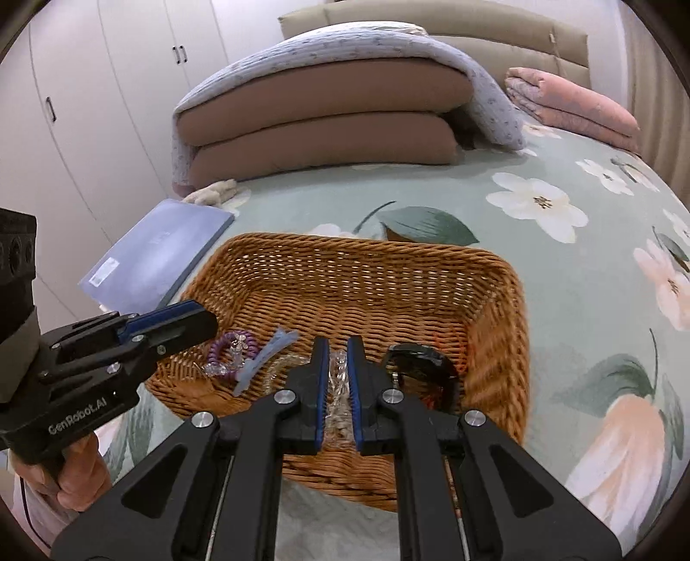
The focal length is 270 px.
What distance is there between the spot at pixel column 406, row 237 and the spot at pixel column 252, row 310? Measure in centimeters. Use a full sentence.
The spot at pixel column 406, row 237 and the spot at pixel column 252, row 310 sit about 20 centimeters from each other.

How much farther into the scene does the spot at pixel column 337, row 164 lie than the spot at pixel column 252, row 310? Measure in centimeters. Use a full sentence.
Compared with the spot at pixel column 252, row 310, the spot at pixel column 337, row 164 is farther from the lens by 24 centimeters.

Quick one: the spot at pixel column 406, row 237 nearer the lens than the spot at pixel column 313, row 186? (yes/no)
yes

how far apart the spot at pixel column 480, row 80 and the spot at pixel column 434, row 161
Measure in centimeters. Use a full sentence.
Taking depth into account, the spot at pixel column 480, row 80 and the spot at pixel column 434, row 161 are 21 centimeters apart.

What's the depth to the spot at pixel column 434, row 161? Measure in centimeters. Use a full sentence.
From where the picture was taken, the spot at pixel column 434, row 161 is about 45 centimeters away.

